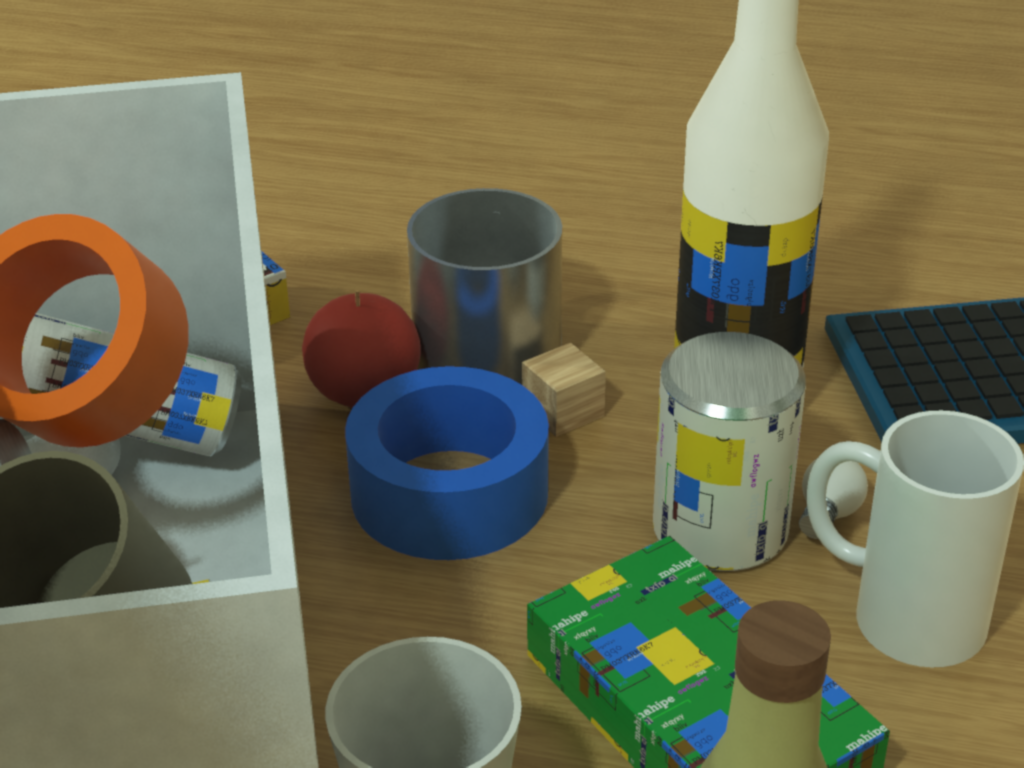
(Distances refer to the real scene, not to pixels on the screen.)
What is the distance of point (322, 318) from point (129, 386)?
0.746 ft

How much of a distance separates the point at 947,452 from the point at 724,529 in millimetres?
120

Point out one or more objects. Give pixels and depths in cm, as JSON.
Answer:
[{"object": "can", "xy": [728, 448], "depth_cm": 86.9}, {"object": "block", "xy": [566, 387], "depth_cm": 100.0}]

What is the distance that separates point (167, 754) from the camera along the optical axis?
637mm

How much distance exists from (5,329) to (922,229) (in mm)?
644

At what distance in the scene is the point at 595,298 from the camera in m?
1.134

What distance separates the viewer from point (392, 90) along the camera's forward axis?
1.374 metres

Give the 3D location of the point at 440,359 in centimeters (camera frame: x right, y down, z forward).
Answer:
(-4.3, -1.5, 103.3)

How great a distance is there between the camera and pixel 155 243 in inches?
37.71

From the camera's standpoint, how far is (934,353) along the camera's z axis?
3.453 ft

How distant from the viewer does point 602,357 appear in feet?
3.548

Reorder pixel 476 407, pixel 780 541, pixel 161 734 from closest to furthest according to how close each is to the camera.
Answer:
pixel 161 734
pixel 780 541
pixel 476 407

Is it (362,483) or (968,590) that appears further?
(362,483)

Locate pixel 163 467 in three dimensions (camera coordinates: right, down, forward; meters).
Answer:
(-0.200, 0.048, 0.994)

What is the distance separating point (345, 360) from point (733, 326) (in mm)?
223

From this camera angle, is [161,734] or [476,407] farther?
[476,407]

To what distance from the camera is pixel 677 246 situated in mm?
1185

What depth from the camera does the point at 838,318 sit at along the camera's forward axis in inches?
42.86
